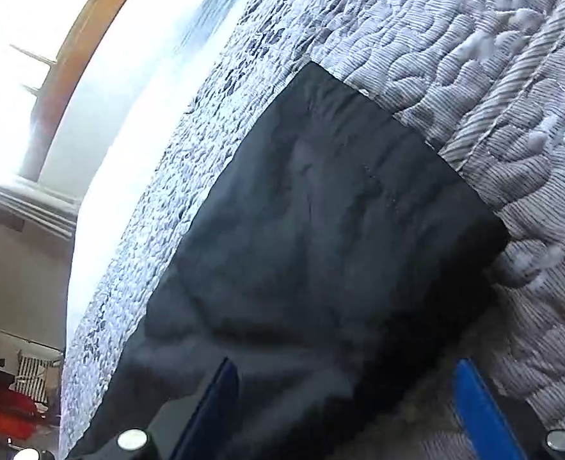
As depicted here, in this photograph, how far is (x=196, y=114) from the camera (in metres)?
0.652

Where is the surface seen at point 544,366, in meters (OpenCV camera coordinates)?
(0.086, 0.045, 0.105)

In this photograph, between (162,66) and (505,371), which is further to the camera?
(162,66)

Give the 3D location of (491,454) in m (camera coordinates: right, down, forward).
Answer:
(0.049, 0.053, 0.073)

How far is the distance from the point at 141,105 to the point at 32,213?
3.680 ft

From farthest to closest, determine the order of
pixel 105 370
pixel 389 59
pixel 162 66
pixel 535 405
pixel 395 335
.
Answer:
pixel 162 66
pixel 105 370
pixel 389 59
pixel 395 335
pixel 535 405

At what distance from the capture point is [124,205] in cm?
93.4

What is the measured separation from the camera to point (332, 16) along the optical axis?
330 millimetres

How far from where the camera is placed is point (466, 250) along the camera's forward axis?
0.125 m

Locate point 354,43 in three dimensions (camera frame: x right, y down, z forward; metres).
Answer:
(0.048, -0.140, 0.268)

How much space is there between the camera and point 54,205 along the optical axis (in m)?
1.961

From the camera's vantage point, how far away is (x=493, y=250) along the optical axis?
12.3 centimetres

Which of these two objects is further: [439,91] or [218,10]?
[218,10]

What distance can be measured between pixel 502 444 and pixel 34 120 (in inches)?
94.81

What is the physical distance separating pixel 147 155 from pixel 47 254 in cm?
182.7

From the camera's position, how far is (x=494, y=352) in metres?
0.123

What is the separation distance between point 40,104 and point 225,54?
1767mm

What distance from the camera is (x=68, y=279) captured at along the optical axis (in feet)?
7.792

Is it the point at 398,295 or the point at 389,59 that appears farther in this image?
the point at 389,59

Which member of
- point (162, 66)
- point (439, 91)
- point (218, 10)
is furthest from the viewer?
point (162, 66)

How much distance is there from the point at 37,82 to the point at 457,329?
7.899ft

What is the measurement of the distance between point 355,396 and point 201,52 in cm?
93.4

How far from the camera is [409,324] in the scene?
13.7 cm
